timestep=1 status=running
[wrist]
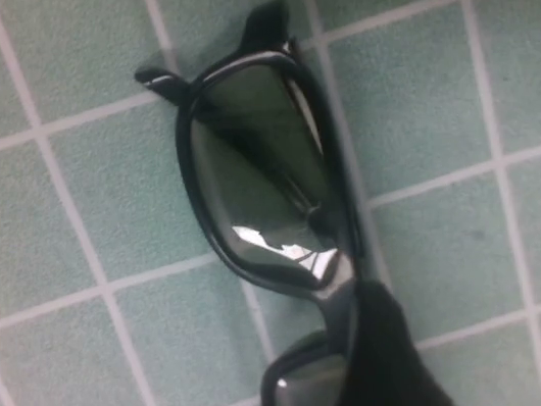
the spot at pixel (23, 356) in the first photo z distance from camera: 7.5 inches
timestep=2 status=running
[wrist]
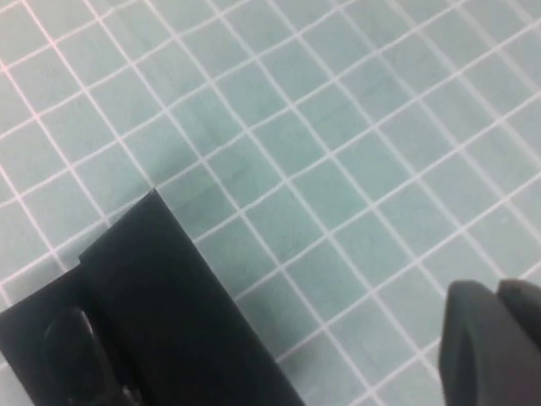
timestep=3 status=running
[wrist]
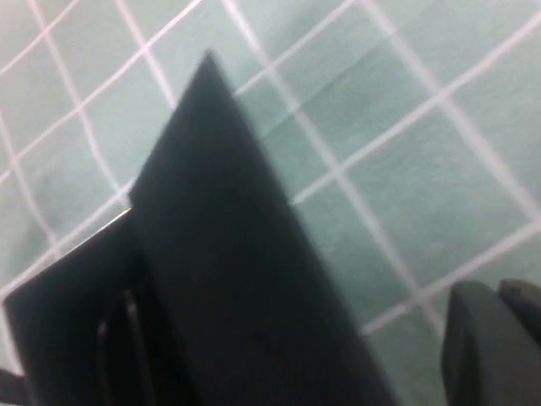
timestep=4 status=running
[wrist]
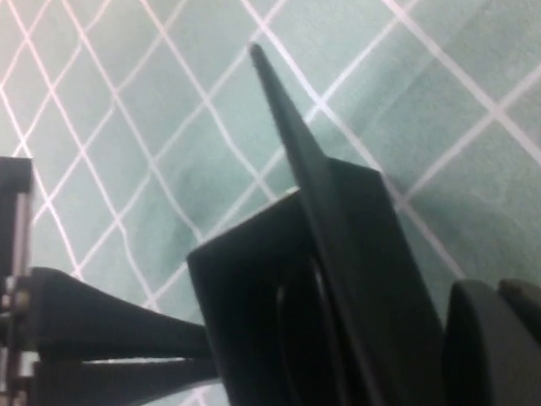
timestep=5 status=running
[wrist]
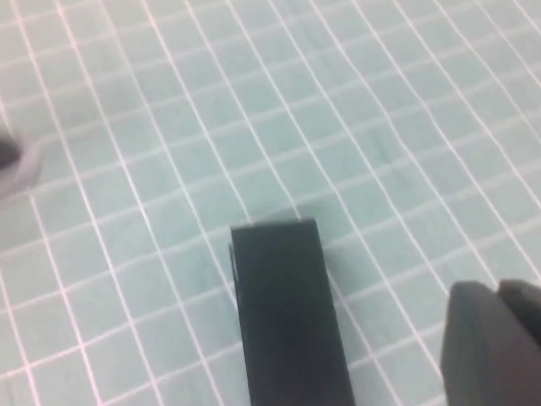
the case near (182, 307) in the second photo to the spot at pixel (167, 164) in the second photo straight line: 5.3 inches
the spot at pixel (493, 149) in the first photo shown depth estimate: 7.5 inches
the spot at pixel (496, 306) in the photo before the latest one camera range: 4.1 inches
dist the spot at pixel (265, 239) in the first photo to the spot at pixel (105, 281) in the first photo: 2.0 inches
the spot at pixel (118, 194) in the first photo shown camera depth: 7.2 inches
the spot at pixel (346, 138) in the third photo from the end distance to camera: 8.4 inches
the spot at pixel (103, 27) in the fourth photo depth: 12.6 inches
